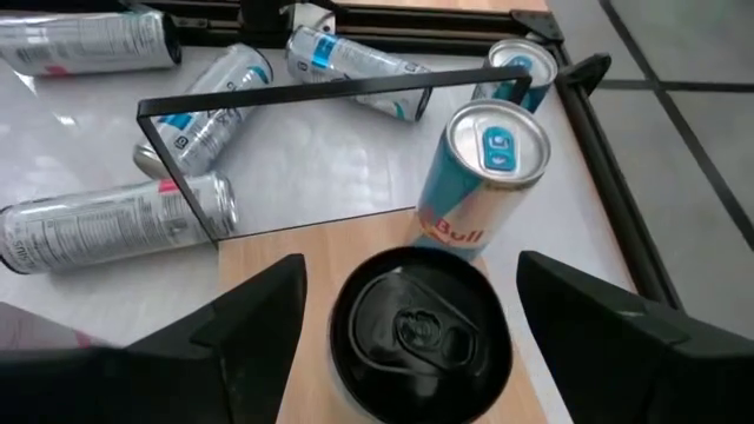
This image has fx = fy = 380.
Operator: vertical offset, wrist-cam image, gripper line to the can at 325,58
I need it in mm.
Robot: Up: 66 millimetres
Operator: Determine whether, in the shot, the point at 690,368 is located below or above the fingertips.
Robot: Below
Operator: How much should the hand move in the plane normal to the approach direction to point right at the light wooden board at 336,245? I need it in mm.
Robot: Left: 39 millimetres and down: 71 millimetres
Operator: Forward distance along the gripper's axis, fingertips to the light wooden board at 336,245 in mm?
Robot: About 170 millimetres
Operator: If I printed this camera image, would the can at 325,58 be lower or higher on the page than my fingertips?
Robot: Higher
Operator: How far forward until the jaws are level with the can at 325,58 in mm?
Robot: About 329 millimetres
